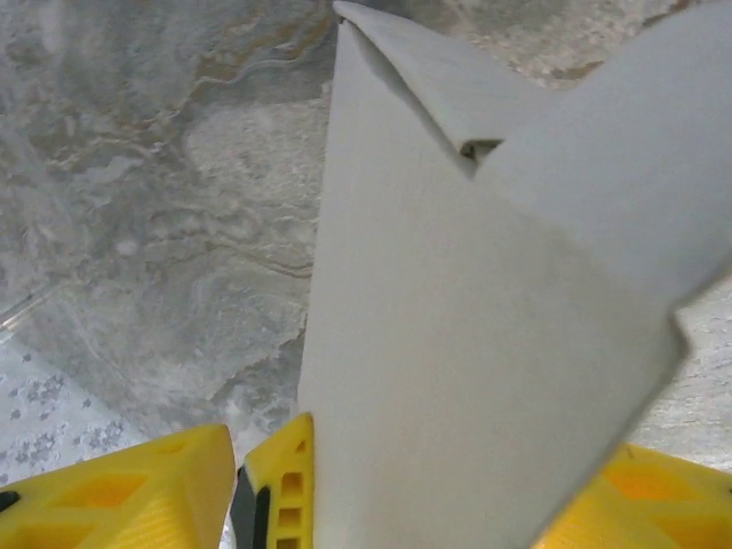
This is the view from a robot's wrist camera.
the spot at <81, 349> z-depth: 0.559 m
depth at the spot at <294, 432>: 0.202 m
farther from camera (the spot at <264, 403> vs the spot at <154, 89>): The spot at <264, 403>
line length the spot at <154, 89> to the spot at <264, 403>: 0.275 m
